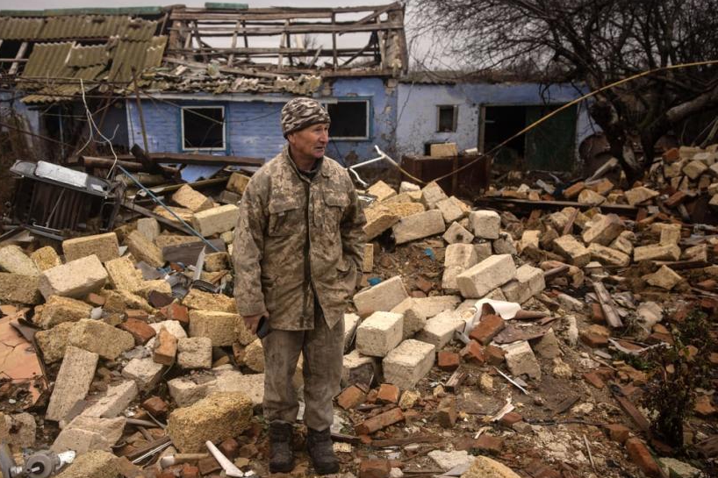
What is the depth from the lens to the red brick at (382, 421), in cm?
413.3
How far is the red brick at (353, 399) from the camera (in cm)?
441.8
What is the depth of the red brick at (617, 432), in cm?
407.0
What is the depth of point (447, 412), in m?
4.20
